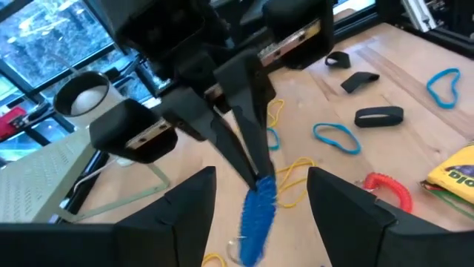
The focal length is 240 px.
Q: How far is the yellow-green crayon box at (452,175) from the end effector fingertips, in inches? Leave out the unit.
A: 8.5
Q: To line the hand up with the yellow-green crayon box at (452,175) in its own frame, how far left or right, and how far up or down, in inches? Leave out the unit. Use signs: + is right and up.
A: (7.3, -2.1)
